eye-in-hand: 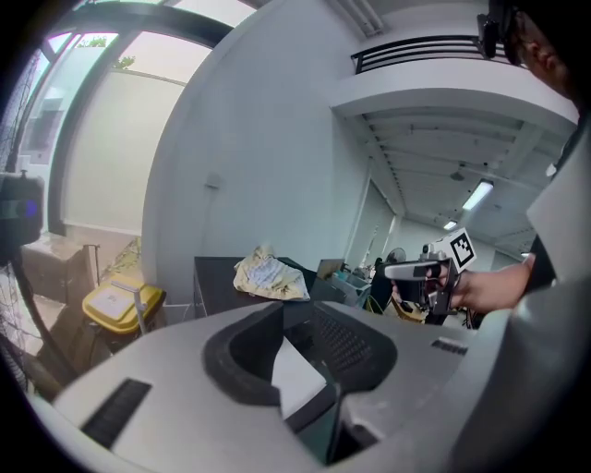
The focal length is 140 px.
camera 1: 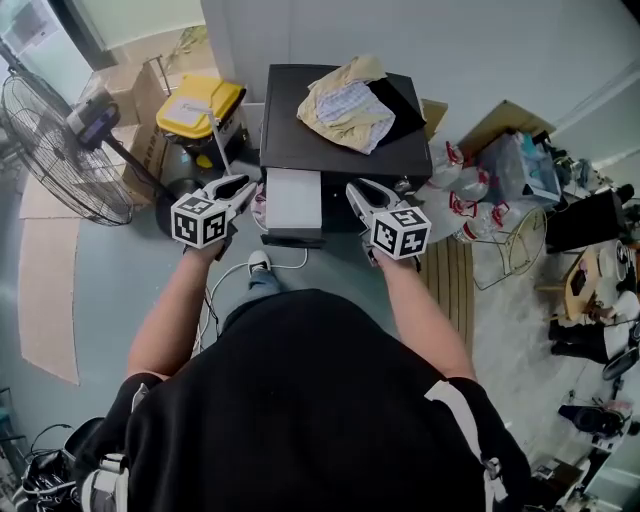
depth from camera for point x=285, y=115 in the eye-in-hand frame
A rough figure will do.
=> 0.9 m
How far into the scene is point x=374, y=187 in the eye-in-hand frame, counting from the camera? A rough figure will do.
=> 2.8 m
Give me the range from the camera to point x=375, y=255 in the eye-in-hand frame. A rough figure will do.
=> 4.3 m
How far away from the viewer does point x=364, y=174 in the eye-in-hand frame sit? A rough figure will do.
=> 2.0 m
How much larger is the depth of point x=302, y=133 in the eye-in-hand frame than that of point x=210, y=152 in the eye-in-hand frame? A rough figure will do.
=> 0.4 m
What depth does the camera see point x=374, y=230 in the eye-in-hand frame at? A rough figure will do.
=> 3.5 m
